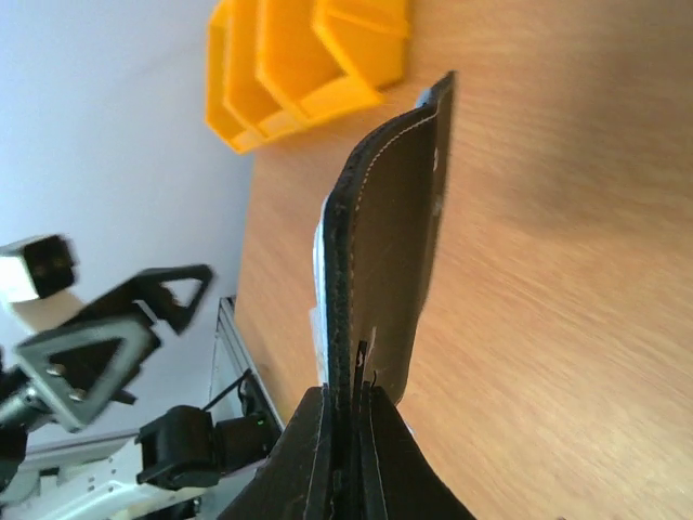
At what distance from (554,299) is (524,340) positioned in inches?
1.16

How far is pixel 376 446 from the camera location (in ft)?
0.215

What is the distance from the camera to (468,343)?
10.38 inches

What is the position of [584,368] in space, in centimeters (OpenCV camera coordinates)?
(11.4, 5.3, 19.9)

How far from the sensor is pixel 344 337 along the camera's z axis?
0.248 feet

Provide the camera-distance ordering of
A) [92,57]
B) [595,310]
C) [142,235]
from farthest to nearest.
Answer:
[142,235] → [92,57] → [595,310]

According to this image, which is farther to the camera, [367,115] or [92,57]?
[92,57]

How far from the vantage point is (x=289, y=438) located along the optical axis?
0.068 m

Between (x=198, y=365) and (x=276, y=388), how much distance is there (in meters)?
0.345

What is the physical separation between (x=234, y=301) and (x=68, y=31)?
0.483 meters

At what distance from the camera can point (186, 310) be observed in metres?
0.368

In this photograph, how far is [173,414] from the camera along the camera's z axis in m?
0.507

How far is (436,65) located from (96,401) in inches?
12.41

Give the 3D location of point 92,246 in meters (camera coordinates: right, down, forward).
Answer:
(-0.395, -0.016, 0.665)

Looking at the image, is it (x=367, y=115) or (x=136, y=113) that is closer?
(x=367, y=115)

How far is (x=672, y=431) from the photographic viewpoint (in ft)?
0.550

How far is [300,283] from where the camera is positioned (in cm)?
48.9

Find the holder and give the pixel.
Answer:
[390,229]
